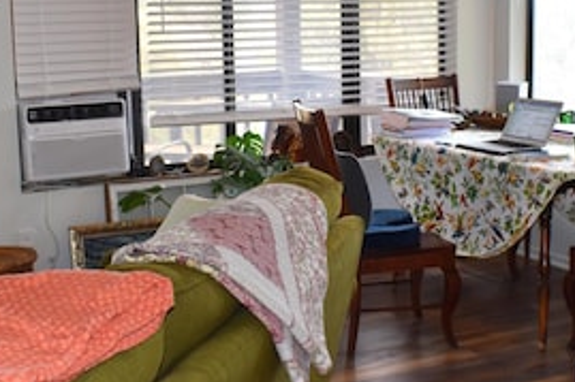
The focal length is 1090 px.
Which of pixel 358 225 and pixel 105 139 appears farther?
pixel 105 139

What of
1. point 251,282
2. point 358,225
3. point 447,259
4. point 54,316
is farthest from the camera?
point 447,259

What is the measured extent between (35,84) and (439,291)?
2143mm

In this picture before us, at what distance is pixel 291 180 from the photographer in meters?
3.07

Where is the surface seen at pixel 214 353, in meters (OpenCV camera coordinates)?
(-0.14, 0.31, 2.07)

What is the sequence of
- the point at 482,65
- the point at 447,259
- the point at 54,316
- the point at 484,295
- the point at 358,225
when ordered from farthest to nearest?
the point at 482,65 → the point at 484,295 → the point at 447,259 → the point at 358,225 → the point at 54,316

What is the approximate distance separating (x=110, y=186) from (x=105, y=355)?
11.6 feet

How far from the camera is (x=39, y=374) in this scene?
1.51m

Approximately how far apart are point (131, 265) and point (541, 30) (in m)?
4.22

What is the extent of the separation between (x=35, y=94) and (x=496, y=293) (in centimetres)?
236

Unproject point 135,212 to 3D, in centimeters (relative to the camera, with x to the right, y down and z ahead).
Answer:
(-73, 10, 527)

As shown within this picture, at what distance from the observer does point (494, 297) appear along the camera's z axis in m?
5.15

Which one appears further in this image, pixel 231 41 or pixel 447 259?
pixel 231 41

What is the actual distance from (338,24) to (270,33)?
408mm

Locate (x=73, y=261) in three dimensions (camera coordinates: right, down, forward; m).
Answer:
(-0.99, 0.33, 5.10)

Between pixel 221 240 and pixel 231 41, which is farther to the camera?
pixel 231 41

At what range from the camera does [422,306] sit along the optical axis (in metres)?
4.65

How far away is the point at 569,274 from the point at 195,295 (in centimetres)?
252

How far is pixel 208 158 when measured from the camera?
18.0 feet

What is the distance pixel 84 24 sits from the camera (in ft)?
16.7

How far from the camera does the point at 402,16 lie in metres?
5.91

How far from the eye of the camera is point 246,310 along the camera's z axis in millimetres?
2326

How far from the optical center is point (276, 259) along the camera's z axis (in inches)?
94.6
